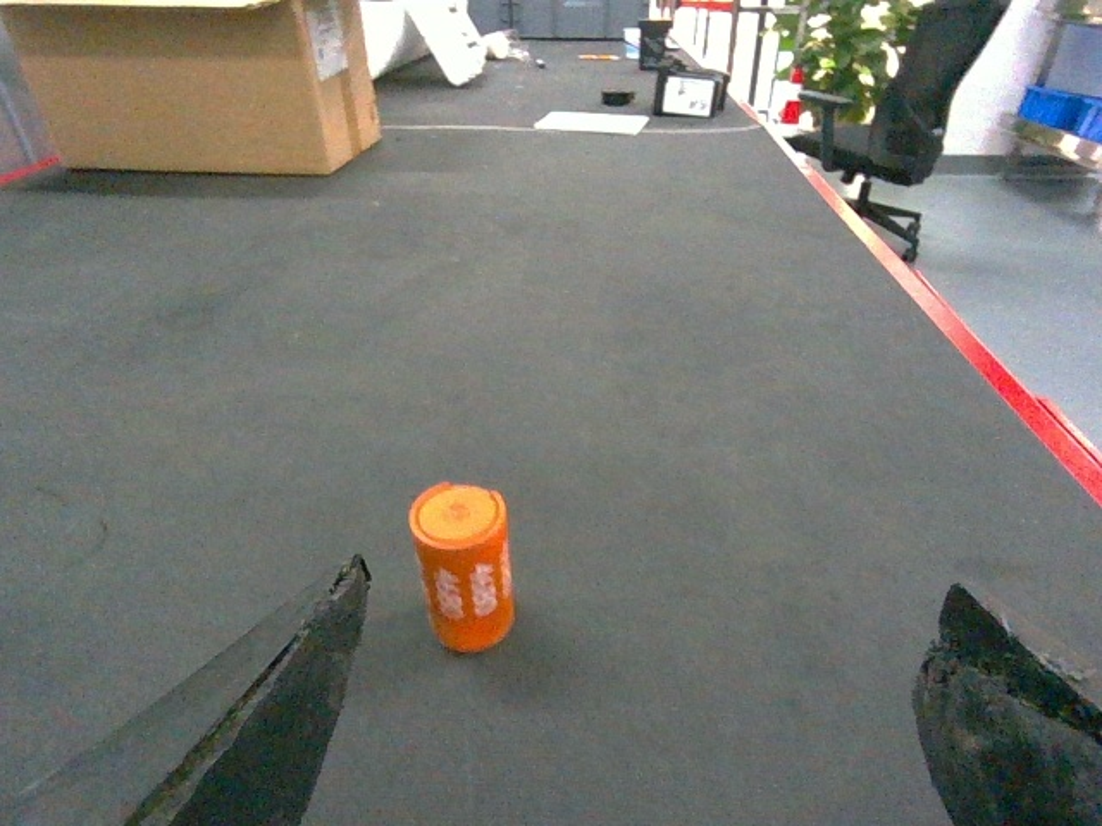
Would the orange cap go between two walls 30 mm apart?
No

